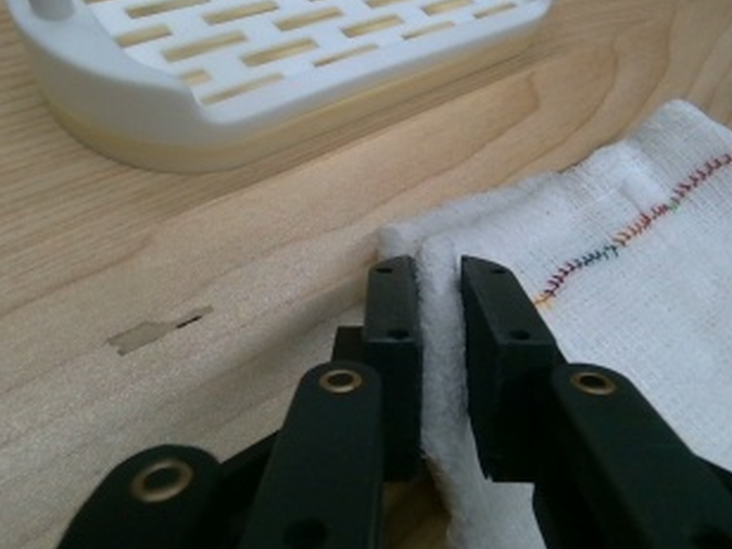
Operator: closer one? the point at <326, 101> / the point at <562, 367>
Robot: the point at <562, 367>
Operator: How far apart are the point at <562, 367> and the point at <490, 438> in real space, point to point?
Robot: ~15 millimeters
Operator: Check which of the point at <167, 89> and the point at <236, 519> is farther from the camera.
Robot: the point at <167, 89>
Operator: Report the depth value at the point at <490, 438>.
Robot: ~74 millimeters
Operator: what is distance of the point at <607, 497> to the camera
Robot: ~51 millimeters
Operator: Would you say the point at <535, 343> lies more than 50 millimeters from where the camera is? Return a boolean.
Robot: true
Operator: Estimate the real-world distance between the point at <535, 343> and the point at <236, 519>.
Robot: ~45 millimeters
